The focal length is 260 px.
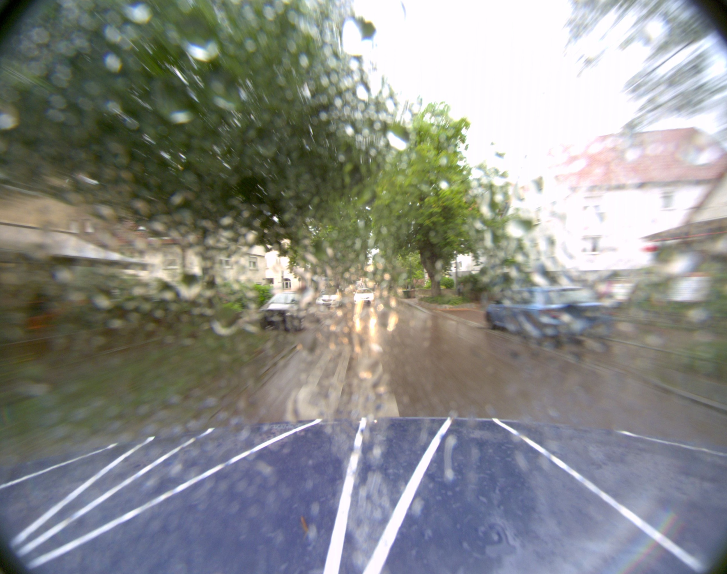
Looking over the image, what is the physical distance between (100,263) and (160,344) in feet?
12.7

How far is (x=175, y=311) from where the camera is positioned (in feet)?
25.8

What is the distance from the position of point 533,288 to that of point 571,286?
2.01m

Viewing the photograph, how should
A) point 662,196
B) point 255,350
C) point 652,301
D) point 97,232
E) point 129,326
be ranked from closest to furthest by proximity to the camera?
point 255,350 < point 129,326 < point 652,301 < point 662,196 < point 97,232

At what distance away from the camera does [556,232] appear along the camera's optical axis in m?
17.2

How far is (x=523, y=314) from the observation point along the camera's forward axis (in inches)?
266

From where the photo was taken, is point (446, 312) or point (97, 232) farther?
point (97, 232)

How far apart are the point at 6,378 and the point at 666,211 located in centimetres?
2620

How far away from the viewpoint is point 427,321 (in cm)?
1183

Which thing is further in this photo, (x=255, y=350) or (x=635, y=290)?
(x=635, y=290)

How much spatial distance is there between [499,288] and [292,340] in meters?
14.4

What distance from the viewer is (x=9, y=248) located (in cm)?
621

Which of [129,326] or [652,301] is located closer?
[129,326]

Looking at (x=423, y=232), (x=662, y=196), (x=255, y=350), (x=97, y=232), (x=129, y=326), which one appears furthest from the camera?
(x=97, y=232)

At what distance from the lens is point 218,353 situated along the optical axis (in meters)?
5.26

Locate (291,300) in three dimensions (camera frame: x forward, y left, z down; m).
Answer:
(11.66, 3.33, 0.51)

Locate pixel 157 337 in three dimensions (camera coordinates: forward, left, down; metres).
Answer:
(5.43, 4.41, 1.02)

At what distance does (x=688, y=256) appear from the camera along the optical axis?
32.2 feet

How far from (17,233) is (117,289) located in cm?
357

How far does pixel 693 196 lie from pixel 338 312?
22454mm

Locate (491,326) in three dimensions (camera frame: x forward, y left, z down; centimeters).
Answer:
(886, -438, 126)

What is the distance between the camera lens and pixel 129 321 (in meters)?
7.21

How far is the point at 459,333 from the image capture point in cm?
879
